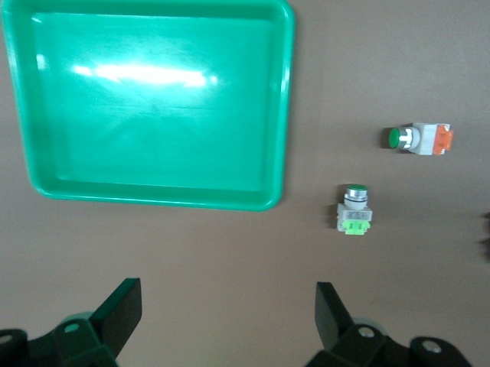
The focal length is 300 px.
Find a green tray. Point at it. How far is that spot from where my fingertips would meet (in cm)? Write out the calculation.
Where the fingertips would meet: at (228, 298), depth ≈ 16.4 cm
Green tray: at (151, 101), depth ≈ 38.0 cm
Forward = object depth - fingertip depth = 38.0 - 16.4 = 21.6 cm
Right of the fingertips ≈ -11.2 cm
Down from the fingertips ≈ -17.2 cm
Distance = sqrt(forward^2 + right^2 + down^2) = sqrt(21.6^2 + (-11.2)^2 + (-17.2)^2) = 29.8 cm
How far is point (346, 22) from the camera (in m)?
0.345
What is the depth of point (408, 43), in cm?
34.9
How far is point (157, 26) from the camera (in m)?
0.355
